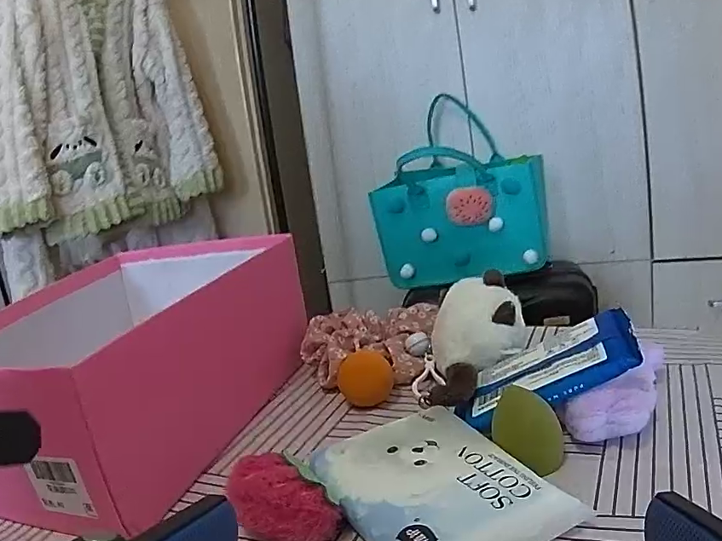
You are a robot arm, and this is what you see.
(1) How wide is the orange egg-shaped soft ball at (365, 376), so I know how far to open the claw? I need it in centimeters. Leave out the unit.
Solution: 3.9
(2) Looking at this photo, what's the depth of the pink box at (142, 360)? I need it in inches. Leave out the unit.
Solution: 12.6
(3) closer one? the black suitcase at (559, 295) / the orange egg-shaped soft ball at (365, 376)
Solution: orange egg-shaped soft ball
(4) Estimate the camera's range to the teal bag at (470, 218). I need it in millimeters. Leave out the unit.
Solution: 1082
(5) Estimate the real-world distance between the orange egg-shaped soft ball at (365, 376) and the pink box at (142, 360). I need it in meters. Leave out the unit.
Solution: 0.163
